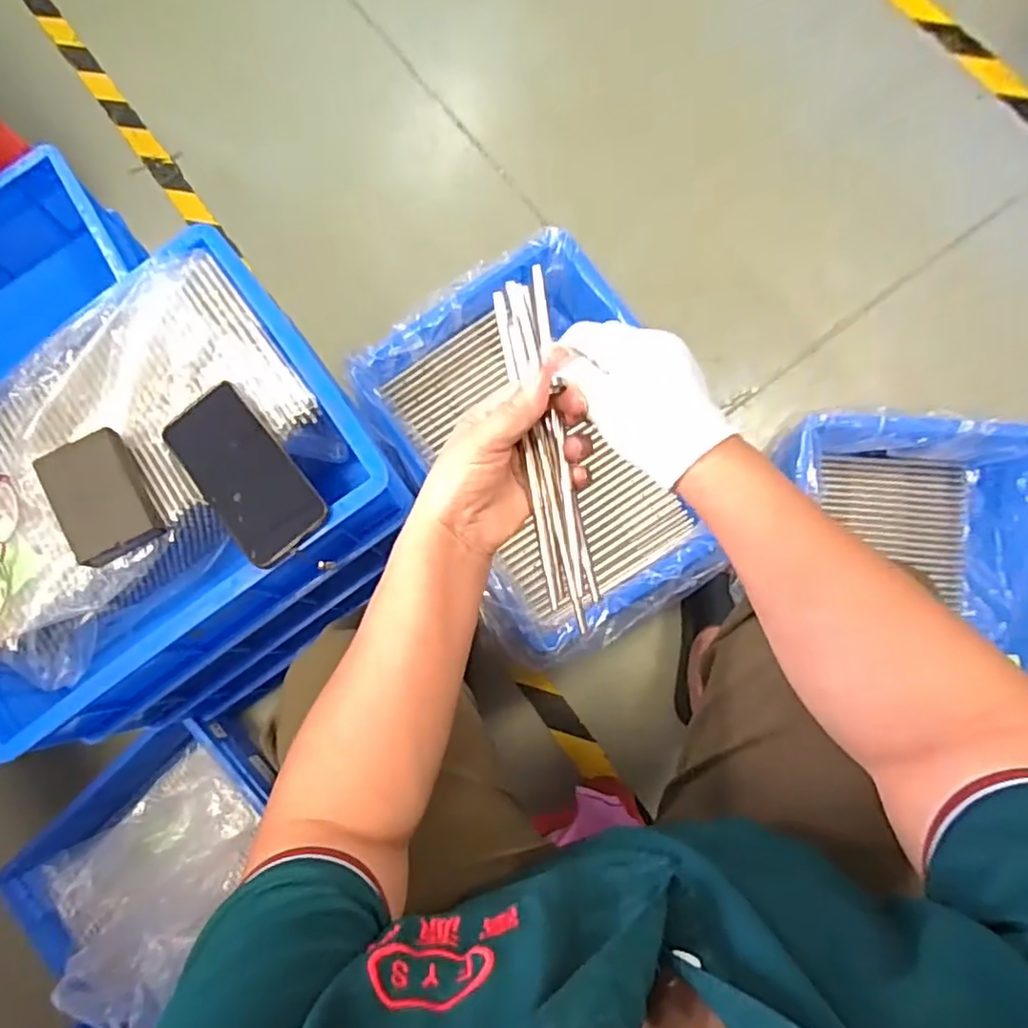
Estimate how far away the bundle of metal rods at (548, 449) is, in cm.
40.8
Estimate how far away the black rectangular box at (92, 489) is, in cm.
52.8
